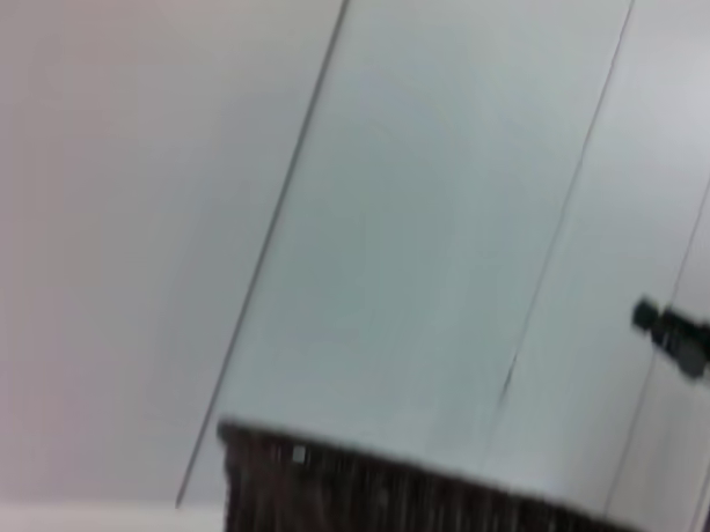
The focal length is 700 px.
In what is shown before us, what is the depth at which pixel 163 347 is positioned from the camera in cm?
51.7

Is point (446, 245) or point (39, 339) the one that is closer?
point (39, 339)

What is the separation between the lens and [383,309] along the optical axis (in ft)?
2.085

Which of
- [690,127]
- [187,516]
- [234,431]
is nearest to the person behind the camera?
[234,431]

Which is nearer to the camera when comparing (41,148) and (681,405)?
(41,148)

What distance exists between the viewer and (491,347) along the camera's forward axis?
733mm

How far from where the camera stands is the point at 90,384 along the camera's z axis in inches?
19.27

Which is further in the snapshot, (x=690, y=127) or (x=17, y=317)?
(x=690, y=127)

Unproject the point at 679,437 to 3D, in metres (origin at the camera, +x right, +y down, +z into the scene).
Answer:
(0.457, 0.243, 1.005)

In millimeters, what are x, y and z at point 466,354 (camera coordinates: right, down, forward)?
(112, 90, 712)

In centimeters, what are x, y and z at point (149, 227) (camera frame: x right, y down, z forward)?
(-14.3, -2.7, 49.3)

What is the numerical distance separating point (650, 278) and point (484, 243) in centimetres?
30.6

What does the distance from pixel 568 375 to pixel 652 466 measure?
269mm

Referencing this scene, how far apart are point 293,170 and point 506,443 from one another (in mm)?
412

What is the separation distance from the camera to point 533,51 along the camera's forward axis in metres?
0.681

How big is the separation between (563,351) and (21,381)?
57.1 centimetres

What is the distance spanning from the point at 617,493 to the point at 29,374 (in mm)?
765

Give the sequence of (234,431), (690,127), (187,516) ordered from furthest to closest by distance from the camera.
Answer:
(690,127) > (187,516) > (234,431)

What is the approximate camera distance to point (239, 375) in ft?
1.839

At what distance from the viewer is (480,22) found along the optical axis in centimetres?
63.5

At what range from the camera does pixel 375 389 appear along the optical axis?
0.649 meters

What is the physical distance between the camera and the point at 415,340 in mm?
667

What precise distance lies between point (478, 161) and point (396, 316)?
0.167m
